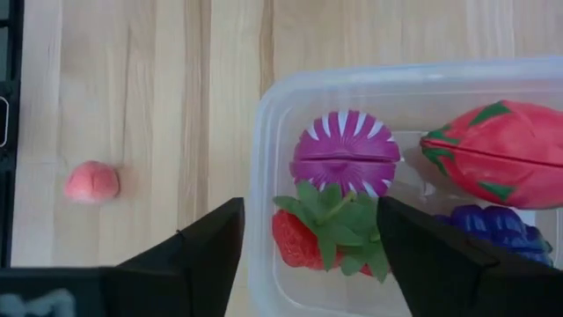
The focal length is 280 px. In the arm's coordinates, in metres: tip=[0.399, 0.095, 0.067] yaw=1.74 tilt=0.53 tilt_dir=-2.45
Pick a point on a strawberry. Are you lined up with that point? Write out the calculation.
Strawberry: at (321, 232)
Going straight down, the gripper lands at: (319, 203)
Gap right in the image ≈ 0.002 m
Gap up in the image ≈ -0.013 m
Image right, in the arm's axes = (cos(yaw), sin(yaw)) = (cos(1.74), sin(1.74)) = (-0.168, 0.986)
Image up, in the arm's axes = (-sin(yaw), cos(yaw)) = (-0.986, -0.168)
Move = gap right × image right + gap up × image up = 0.002 × (-0.168, 0.986) + (-0.013) × (-0.986, -0.168) = (0.012, 0.004) m
Target = tip + move = (0.399, 0.095) + (0.012, 0.004) = (0.411, 0.099) m
Distance to move = √(0.012² + 0.004²) = 0.013 m
Lined up (within 0.02 m)? 0.013 < 0.02, so yes
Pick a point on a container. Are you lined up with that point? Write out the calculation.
Container: at (265, 177)
Going straight down, the gripper lands at: (319, 203)
Gap right in the image ≈ -0.042 m
Gap up in the image ≈ 0.013 m
Image right, in the arm's axes = (cos(yaw), sin(yaw)) = (cos(1.74), sin(1.74)) = (-0.168, 0.986)
Image up, in the arm's axes = (-sin(yaw), cos(yaw)) = (-0.986, -0.168)
Move = gap right × image right + gap up × image up = -0.042 × (-0.168, 0.986) + 0.013 × (-0.986, -0.168) = (-0.006, -0.044) m
Target = tip + move = (0.399, 0.095) + (-0.006, -0.044) = (0.393, 0.051) m
Distance to move = √((-0.006)² + (-0.044)²) = 0.044 m
Lined up (within 0.02 m)? 0.044 ≥ 0.02, so no
